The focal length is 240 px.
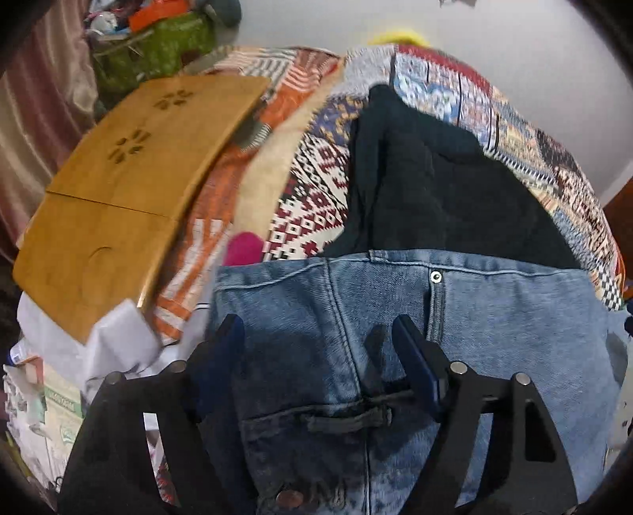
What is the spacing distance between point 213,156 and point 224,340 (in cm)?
26.0

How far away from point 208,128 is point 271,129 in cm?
18.2

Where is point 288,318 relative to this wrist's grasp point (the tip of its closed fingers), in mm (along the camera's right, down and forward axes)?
(-16, 1, 2)

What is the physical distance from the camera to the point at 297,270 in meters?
0.144

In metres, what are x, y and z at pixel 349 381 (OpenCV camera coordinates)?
(0.017, 0.068, 0.118)

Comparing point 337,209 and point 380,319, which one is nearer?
point 380,319

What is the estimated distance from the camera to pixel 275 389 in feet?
0.381

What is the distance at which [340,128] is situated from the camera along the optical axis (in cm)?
28.8

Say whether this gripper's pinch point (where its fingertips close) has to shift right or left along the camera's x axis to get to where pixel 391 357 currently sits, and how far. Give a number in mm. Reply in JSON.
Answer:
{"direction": "right", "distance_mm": 41}

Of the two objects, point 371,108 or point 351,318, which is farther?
point 371,108

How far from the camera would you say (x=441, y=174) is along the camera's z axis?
213mm

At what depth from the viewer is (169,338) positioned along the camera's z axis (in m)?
0.213

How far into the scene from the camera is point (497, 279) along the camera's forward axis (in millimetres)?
131

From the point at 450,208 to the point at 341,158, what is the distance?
141 millimetres

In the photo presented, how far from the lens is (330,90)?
13.75 inches

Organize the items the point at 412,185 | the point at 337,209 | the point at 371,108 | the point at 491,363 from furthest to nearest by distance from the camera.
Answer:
1. the point at 371,108
2. the point at 337,209
3. the point at 412,185
4. the point at 491,363

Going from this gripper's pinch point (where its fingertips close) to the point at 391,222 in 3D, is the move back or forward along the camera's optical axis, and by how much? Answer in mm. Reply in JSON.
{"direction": "forward", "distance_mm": 42}

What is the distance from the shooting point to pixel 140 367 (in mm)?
169

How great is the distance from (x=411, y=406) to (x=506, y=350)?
70 millimetres

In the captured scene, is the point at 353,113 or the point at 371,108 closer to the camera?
the point at 371,108

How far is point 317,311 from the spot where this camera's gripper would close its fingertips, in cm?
0.4

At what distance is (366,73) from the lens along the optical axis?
33.8 centimetres

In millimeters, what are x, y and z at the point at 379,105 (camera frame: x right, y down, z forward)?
(79, -187, 255)

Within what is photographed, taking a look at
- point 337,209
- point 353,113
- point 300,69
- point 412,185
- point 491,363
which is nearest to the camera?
point 491,363

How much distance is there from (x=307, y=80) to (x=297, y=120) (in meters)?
0.333

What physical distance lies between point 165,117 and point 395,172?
1.206ft

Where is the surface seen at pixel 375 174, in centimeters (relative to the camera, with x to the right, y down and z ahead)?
(5.7, -7.8, 22.2)
